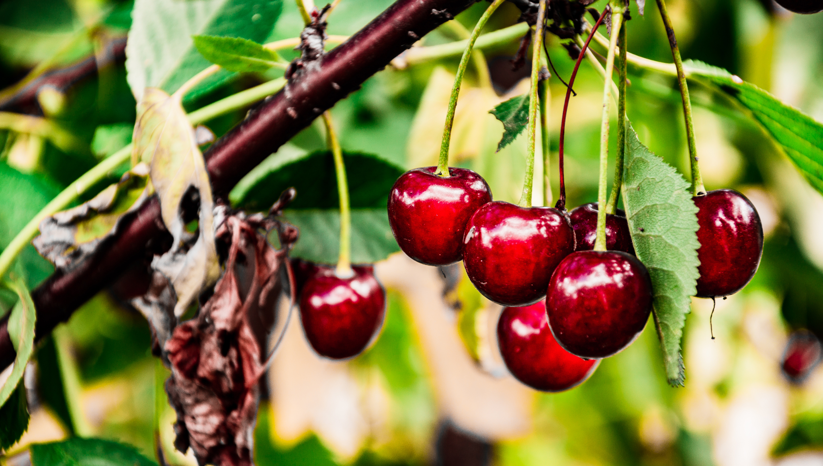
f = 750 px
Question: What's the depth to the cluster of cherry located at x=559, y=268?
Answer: The image puts the cluster of cherry located at x=559, y=268 at a depth of 14.1 centimeters.

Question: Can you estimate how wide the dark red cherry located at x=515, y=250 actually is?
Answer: Edge to edge, the dark red cherry located at x=515, y=250 spans 2.2 centimeters.

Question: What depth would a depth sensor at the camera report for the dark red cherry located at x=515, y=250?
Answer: The range from the camera to the dark red cherry located at x=515, y=250 is 14.3 centimeters.

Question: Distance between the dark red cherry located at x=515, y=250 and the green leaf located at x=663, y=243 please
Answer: The vector from the dark red cherry located at x=515, y=250 to the green leaf located at x=663, y=243 has a length of 2.7 centimeters.

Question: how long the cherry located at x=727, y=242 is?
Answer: The overall length of the cherry located at x=727, y=242 works out to 2.1 centimeters.

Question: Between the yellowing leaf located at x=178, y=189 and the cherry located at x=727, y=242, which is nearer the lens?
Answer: Of the yellowing leaf located at x=178, y=189 and the cherry located at x=727, y=242, the one nearer the lens is the cherry.

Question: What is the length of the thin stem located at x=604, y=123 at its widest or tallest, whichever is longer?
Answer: The overall length of the thin stem located at x=604, y=123 works out to 4.7 centimeters.

